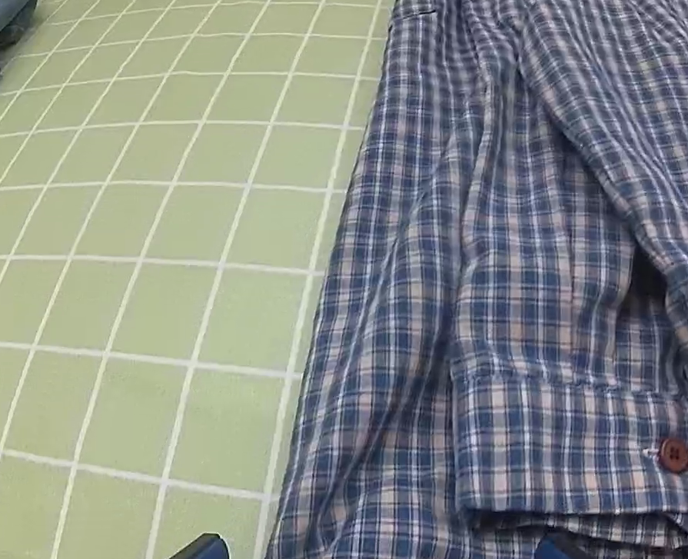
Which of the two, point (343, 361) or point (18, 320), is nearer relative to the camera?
point (343, 361)

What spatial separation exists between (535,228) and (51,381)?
19.9 centimetres

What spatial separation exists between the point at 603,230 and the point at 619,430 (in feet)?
0.251

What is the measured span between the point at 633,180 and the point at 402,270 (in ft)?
0.326

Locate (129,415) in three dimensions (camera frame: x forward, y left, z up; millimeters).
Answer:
(201, 81, -48)

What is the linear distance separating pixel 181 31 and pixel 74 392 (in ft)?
0.860

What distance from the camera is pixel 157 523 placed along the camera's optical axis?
177 millimetres

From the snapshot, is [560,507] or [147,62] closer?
[560,507]

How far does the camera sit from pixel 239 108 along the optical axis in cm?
30.0

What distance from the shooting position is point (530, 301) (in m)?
0.187

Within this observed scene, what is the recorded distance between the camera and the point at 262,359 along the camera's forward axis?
213 mm

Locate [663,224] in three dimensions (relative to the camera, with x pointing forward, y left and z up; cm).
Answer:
(19.3, -11.9, 2.6)

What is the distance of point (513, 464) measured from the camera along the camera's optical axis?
15.8 centimetres

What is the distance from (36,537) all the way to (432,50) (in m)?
0.296

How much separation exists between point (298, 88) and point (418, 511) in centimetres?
23.6

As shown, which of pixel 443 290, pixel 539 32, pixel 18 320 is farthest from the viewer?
pixel 539 32

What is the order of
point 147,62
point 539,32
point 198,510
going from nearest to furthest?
point 198,510, point 539,32, point 147,62

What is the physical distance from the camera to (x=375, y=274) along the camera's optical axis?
219 millimetres

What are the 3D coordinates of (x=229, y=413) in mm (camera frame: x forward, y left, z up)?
(200, 42, -47)

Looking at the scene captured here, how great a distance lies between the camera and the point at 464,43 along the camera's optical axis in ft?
1.008

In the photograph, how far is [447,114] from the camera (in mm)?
270

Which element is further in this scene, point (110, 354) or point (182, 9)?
point (182, 9)

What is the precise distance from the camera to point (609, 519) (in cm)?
15.5
